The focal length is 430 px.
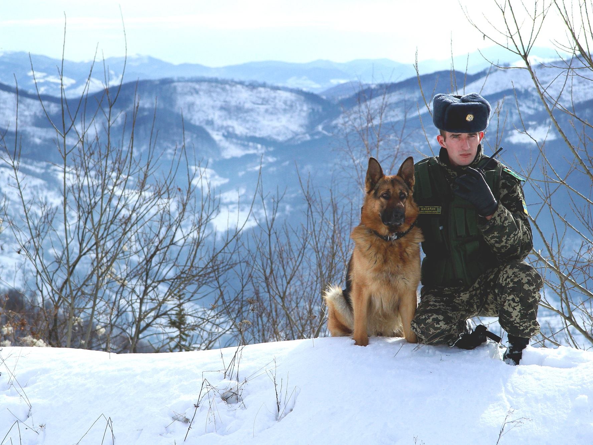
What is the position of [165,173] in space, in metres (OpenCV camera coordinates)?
(-3.70, -1.38, 12.14)

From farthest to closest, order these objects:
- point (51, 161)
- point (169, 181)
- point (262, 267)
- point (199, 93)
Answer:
point (199, 93) > point (262, 267) > point (169, 181) > point (51, 161)

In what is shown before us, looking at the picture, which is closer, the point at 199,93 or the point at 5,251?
the point at 5,251

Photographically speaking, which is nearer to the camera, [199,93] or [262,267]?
[262,267]

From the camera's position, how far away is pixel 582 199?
19.3 ft

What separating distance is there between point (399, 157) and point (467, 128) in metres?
7.49

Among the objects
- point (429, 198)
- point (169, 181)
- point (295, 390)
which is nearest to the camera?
point (295, 390)

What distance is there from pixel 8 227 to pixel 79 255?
319 cm

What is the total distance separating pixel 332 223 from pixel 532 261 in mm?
6148

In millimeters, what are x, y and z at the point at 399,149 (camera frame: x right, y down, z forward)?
(2429, -1721, 10329)

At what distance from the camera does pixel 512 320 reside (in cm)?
333

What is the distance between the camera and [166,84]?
52.9m

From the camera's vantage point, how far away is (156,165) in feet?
27.6

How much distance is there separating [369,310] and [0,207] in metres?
12.2

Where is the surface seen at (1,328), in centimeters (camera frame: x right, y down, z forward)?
(-622, 223, 897)

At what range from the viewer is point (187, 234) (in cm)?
1029

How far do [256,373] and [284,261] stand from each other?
27.6ft

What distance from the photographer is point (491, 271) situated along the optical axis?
358 cm

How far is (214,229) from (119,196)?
5.34 meters

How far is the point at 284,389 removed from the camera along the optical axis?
10.2 feet

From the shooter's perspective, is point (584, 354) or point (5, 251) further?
point (5, 251)

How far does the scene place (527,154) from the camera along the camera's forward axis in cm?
714

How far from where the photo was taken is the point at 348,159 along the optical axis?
40.9ft
